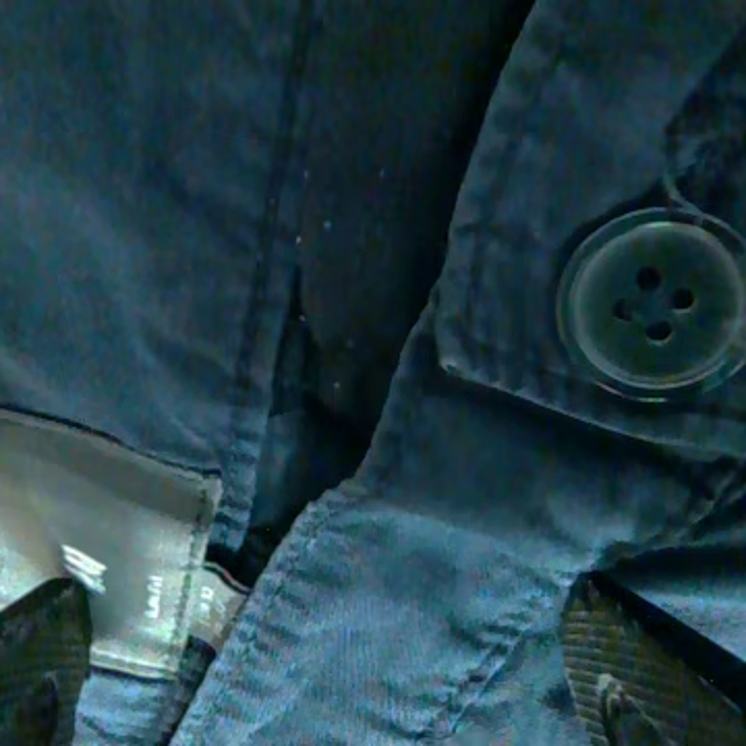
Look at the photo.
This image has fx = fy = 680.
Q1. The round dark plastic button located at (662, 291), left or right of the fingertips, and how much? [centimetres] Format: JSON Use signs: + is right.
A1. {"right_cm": 3.5}

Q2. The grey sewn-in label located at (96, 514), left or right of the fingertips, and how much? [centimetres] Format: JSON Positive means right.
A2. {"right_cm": -2.9}

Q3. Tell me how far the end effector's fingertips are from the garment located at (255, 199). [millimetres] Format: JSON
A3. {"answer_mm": 58}

